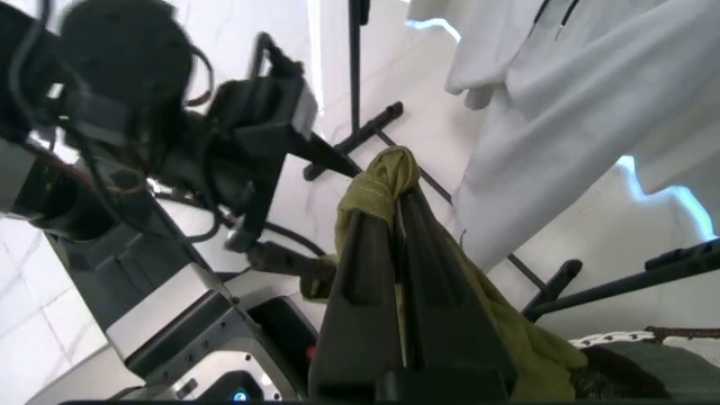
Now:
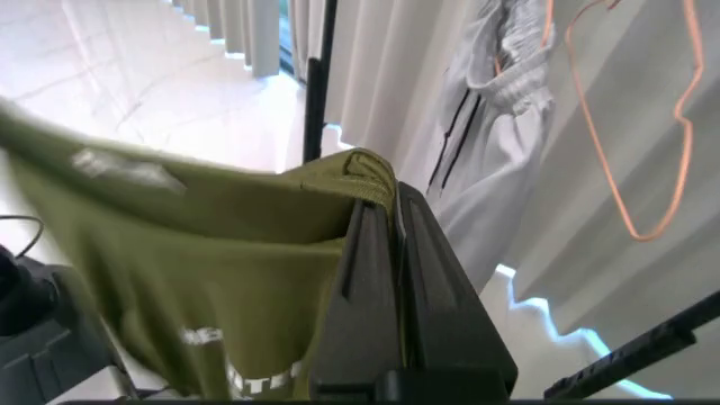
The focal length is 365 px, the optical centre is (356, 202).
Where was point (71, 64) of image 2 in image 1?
out of view
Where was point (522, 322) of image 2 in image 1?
[601, 183]
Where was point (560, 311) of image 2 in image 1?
[650, 168]
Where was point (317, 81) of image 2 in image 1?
out of view
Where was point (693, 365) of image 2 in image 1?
out of view
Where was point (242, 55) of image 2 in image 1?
out of view
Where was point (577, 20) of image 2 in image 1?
out of view
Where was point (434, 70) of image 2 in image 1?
out of view
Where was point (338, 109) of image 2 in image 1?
out of view
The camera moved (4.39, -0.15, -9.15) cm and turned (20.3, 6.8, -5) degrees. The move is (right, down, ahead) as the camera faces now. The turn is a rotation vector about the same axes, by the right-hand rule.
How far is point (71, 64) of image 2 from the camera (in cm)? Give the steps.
Same point in image 1: out of view, so can't triangulate
Estimated depth ~ 184.1 cm
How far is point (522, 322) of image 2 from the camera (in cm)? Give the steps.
Same point in image 1: (601, 183)
Lens distortion: small
Corrected for the turn = (601, 183) rotated by (-20.3, -6.8, 5) degrees = (549, 332)
Parallax in x = 549 - 522 = 27 px
Pixels from centre = 549 - 356 = 193 px
Depth = (focal length * move right - pixels from centre * move ahead) / parallax = (365 * 4.39 - 193 * (-9.15)) / 27 = (1602.35 - (-1765.95)) / 27 = 3368.3 / 27 = 124.8 cm
